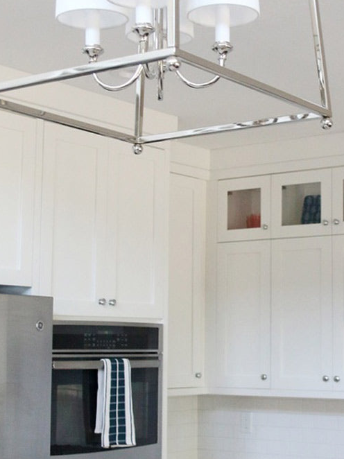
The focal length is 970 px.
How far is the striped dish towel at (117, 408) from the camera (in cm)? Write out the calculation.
Edge pixels: (109, 358), (115, 448)
Actual size ≈ 34.9 cm
Size in the image = √((115 − 109)² + (448 − 358)²) = 90 px
Depth = focal length × actual size / size in the image = 970 × 34.9 / 90 = 376.1 cm
